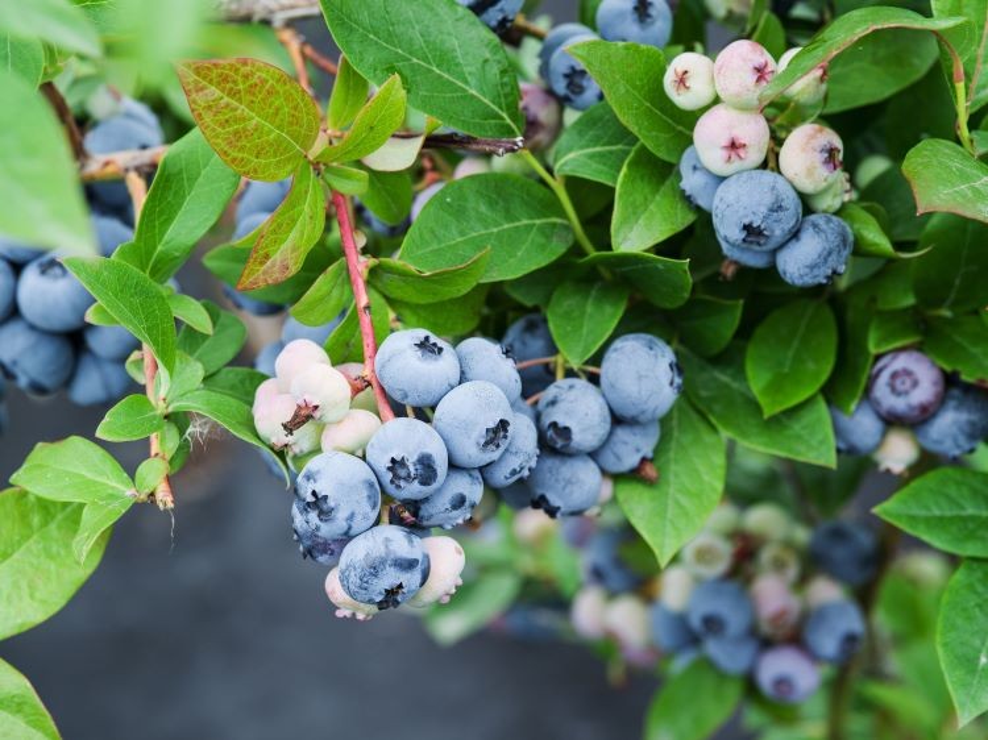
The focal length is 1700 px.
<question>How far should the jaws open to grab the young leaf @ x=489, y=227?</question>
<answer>0.020 metres.</answer>
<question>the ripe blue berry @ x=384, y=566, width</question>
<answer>0.015 metres.</answer>
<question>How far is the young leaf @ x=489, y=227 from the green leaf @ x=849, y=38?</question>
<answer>0.079 metres.</answer>
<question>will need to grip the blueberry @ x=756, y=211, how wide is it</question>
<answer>0.016 metres.</answer>
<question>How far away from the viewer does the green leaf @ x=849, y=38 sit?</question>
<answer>0.272 metres.</answer>
